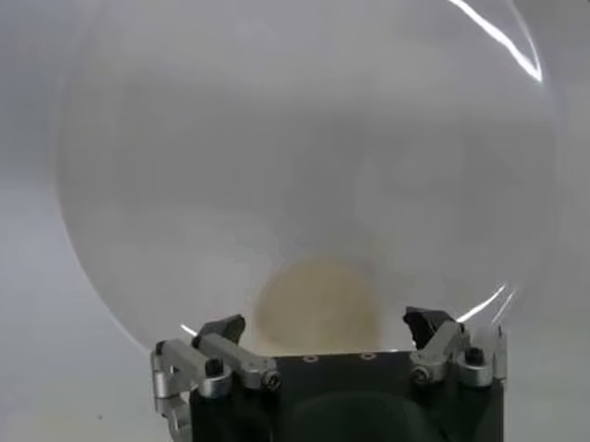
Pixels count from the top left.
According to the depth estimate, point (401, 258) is 27cm from the camera.
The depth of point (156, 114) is 26cm.
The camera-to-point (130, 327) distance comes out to 26cm.
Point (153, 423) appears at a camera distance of 26cm.
